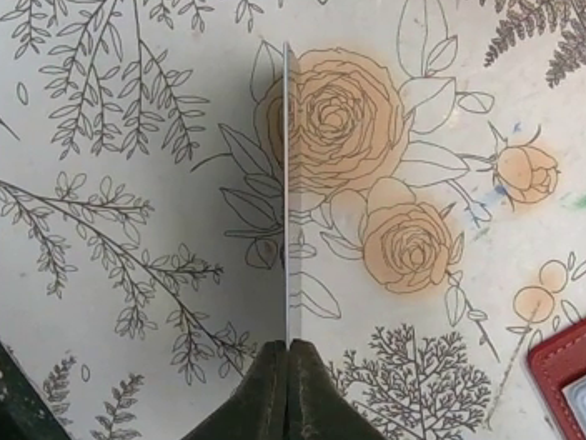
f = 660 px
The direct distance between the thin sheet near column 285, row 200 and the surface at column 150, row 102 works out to 1.8 in.
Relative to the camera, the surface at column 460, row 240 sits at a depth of 7.4 in.
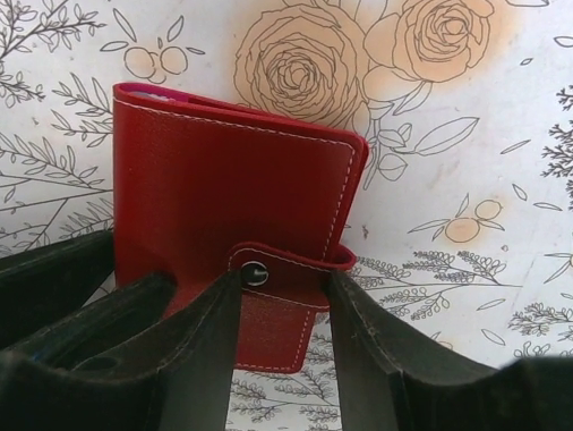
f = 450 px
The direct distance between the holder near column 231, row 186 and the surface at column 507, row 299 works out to 4.6 in.
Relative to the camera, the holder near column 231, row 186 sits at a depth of 5.2 in.
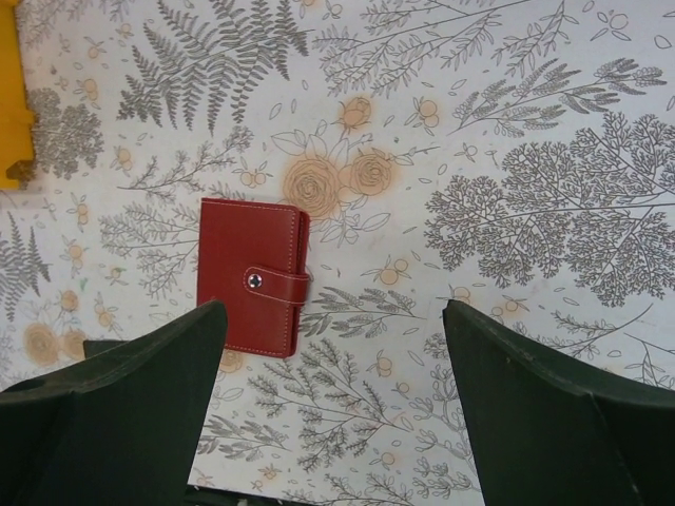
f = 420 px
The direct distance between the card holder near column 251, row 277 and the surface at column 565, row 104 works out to 8.5 in.
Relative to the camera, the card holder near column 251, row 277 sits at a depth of 10.9 in.
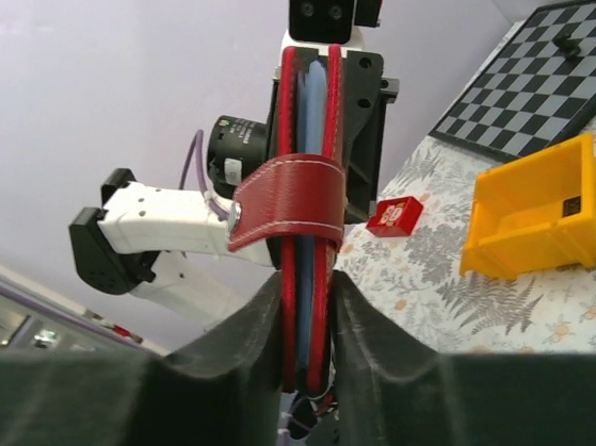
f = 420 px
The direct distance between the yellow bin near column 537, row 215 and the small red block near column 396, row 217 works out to 10.2 in.
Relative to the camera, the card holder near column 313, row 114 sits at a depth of 5.1 in.
